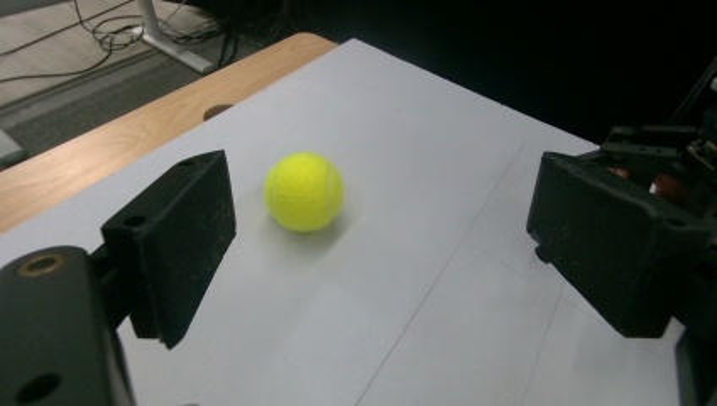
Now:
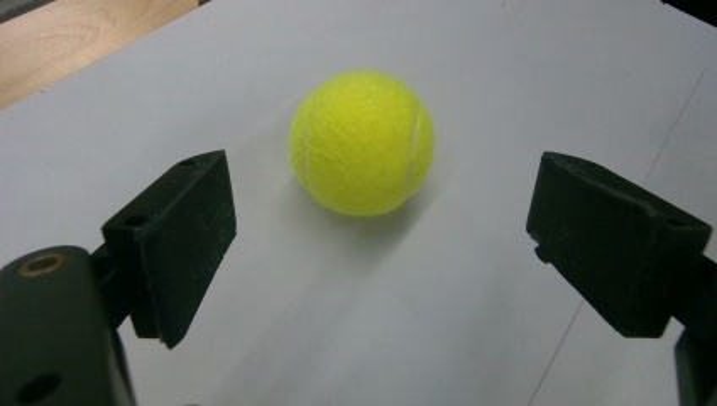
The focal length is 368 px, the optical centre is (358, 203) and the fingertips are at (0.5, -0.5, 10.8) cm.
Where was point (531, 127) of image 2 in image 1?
[412, 180]
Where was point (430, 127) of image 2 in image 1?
[339, 179]
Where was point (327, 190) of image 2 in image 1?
[284, 214]
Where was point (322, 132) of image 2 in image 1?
[280, 182]
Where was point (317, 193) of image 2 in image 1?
[279, 217]
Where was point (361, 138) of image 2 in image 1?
[300, 184]
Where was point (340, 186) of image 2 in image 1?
[291, 211]
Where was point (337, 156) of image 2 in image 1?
[288, 194]
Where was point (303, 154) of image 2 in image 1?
[271, 195]
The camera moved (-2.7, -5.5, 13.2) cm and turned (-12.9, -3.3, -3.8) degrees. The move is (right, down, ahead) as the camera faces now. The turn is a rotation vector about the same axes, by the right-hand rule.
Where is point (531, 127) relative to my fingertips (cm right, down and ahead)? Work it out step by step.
Same point in image 1: (412, 180)
Lens distortion: small
With the camera's turn undone = (412, 180) rotated by (12.9, 3.3, 3.8) degrees = (441, 98)
Parallax in x = 441 - 531 = -90 px
Pixels from centre = 441 - 358 = 83 px
Depth = (focal length * move right - pixels from centre * move ahead) / parallax = (368 * (-2.7) - 83 * 13.2) / (-90) = (-993.6 - 1095.6) / (-90) = -2089.2 / (-90) = 23.2 cm
Right of the camera = (x - centre x) * depth / focal length = (531 - 358) * 23.2 / 368 = 10.9 cm
Down from the camera = (y - centre y) * depth / focal length = (127 - 203) * 23.2 / 368 = -4.8 cm
Offset = (right, down, depth) - fingertips = (10.9, -4.8, 23.2) - (0.5, -0.5, 10.8) = (10.4, -4.3, 12.4) cm
If I closed now, would that point be between the fingertips? no
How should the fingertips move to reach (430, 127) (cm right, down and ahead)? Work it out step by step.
Same point in image 1: (339, 179)
Lens distortion: small
With the camera's turn undone = (339, 179) rotated by (12.9, 3.3, 3.8) degrees = (364, 93)
Parallax in x = 364 - 430 = -66 px
Pixels from centre = 364 - 358 = 6 px
Depth = (focal length * move right - pixels from centre * move ahead) / parallax = (368 * (-2.7) - 6 * 13.2) / (-66) = (-993.6 - 79.2) / (-66) = -1072.8 / (-66) = 16.3 cm
Right of the camera = (x - centre x) * depth / focal length = (430 - 358) * 16.3 / 368 = 3.2 cm
Down from the camera = (y - centre y) * depth / focal length = (127 - 203) * 16.3 / 368 = -3.4 cm
Offset = (right, down, depth) - fingertips = (3.2, -3.4, 16.3) - (0.5, -0.5, 10.8) = (2.7, -2.9, 5.5) cm
If I closed now, would that point be between the fingertips? no
